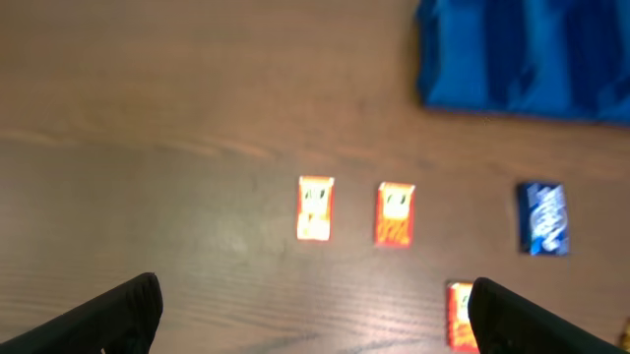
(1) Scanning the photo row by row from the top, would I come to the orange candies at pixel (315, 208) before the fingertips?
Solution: Yes
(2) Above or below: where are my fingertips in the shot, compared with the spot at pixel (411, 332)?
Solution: Above
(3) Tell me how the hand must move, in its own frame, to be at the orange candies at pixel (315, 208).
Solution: Left 0.3 inches, down 4.3 inches, forward 8.8 inches
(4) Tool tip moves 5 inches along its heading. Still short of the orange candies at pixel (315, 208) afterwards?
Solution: Yes
